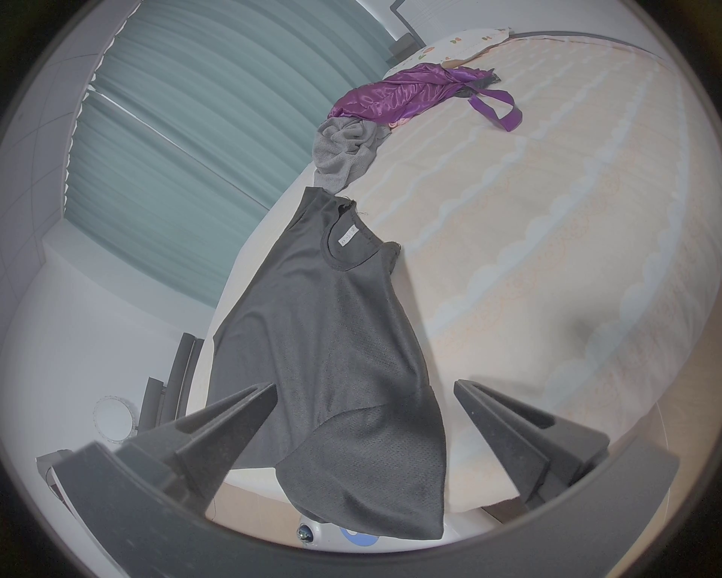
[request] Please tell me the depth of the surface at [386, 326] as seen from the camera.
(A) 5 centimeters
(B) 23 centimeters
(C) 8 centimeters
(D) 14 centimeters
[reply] D
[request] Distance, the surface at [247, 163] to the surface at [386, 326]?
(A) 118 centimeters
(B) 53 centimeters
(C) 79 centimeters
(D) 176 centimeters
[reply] D
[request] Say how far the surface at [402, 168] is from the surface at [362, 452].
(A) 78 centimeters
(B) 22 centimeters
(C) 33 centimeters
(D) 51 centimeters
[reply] C
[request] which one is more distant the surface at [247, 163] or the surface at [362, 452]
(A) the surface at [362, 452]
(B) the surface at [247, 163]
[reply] B
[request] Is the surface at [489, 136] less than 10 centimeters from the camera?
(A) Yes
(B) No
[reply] B
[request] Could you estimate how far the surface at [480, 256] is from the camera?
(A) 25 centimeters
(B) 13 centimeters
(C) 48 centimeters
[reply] B
